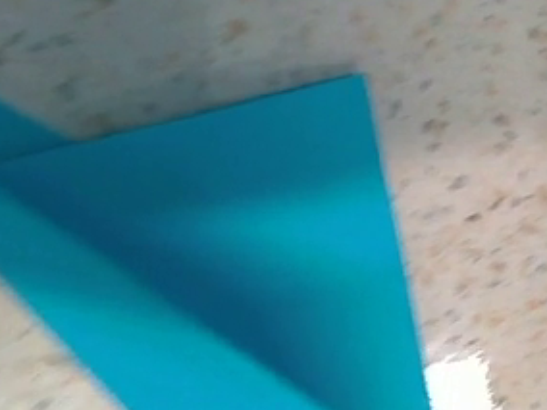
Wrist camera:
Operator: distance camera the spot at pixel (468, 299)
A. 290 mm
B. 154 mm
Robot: B. 154 mm
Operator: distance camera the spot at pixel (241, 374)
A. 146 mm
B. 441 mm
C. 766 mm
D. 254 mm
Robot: A. 146 mm
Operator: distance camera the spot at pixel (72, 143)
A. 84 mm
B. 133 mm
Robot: B. 133 mm
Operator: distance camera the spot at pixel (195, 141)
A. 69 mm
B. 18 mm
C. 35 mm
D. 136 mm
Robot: D. 136 mm
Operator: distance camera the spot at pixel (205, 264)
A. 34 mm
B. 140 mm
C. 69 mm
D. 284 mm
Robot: B. 140 mm
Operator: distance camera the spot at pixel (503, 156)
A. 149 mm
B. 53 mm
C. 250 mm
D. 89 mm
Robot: A. 149 mm
